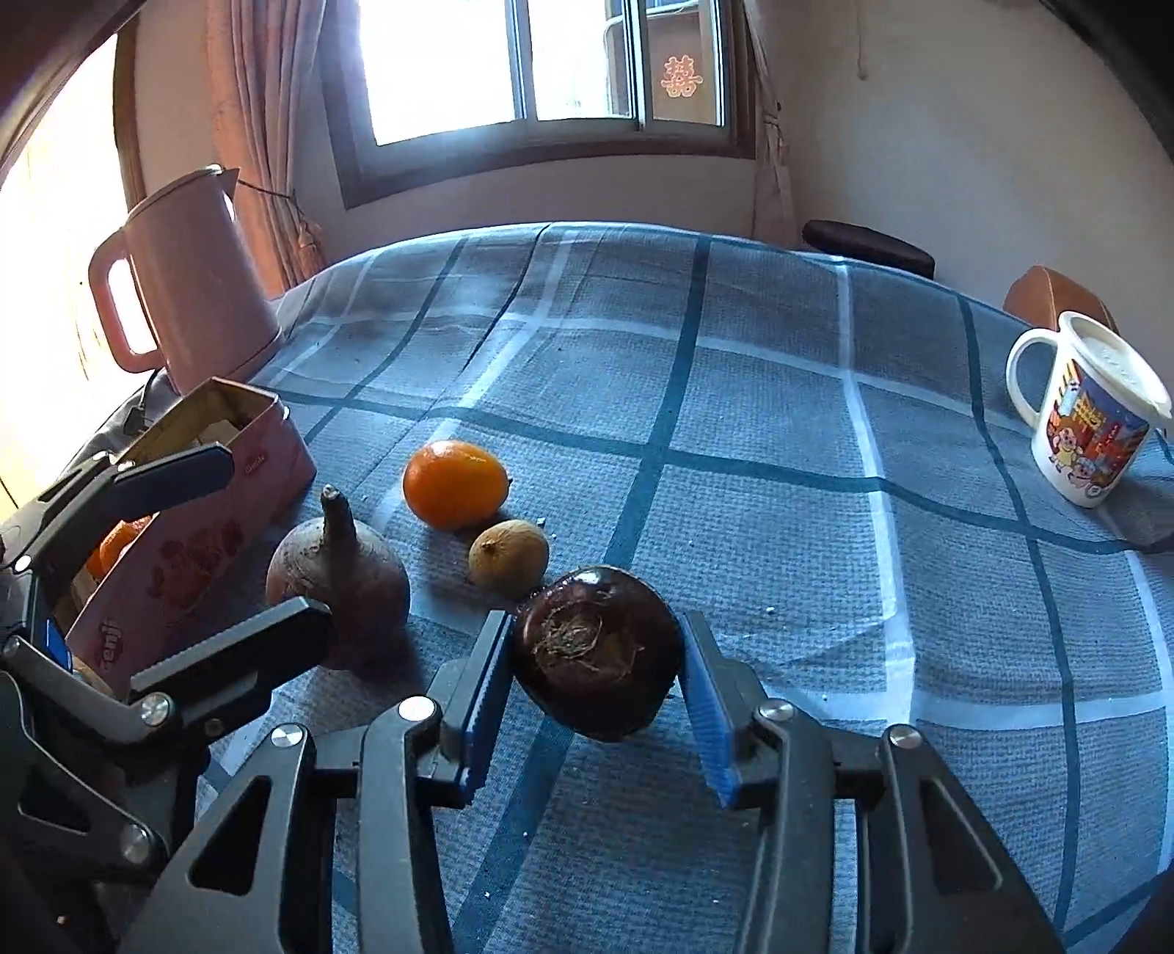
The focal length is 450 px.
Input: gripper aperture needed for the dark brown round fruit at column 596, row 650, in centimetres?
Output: 4.2
